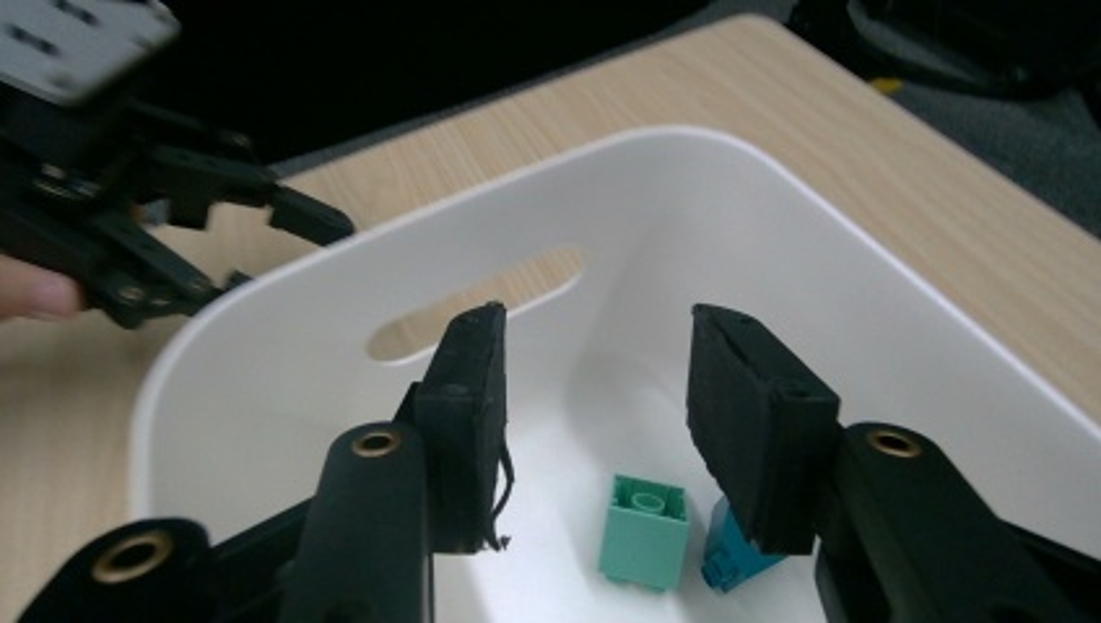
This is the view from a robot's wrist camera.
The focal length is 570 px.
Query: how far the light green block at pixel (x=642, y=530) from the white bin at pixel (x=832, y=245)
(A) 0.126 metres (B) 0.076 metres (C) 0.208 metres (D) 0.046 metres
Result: (A)
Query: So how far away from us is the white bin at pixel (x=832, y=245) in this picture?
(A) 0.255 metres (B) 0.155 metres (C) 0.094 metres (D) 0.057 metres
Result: (B)
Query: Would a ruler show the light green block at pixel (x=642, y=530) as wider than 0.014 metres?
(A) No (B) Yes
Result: (B)
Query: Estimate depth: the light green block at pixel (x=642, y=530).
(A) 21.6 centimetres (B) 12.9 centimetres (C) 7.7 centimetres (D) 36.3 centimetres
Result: (A)
